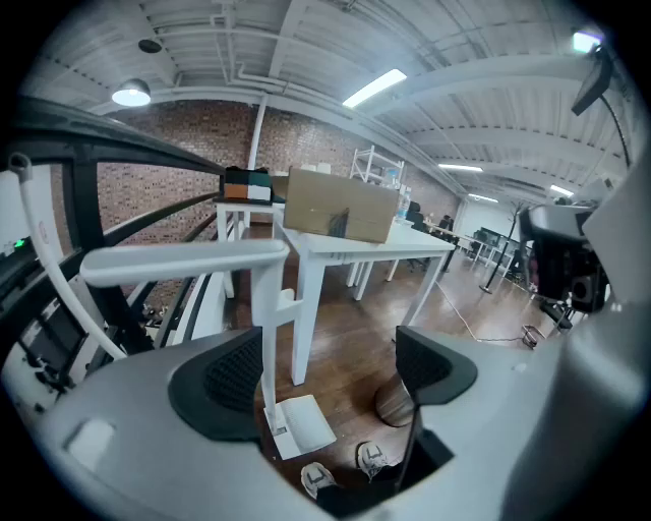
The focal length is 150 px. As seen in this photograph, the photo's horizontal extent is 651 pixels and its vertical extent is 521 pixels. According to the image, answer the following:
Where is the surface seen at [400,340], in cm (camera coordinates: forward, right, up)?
(7.4, 4.0, -4.5)

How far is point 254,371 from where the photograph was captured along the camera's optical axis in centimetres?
6.6

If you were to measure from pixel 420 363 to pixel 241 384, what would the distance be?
85 mm

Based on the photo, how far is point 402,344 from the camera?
0.235 ft

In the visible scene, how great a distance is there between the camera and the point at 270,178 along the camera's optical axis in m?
0.856

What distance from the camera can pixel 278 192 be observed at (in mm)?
590

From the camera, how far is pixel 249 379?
0.202ft

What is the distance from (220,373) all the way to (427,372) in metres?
0.086

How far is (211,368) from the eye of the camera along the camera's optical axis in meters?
0.039

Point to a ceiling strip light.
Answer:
(374, 88)

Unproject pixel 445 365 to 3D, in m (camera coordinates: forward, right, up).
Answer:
(0.043, 0.045, -0.041)

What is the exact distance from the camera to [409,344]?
0.066 metres

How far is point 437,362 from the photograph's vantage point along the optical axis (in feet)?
0.155
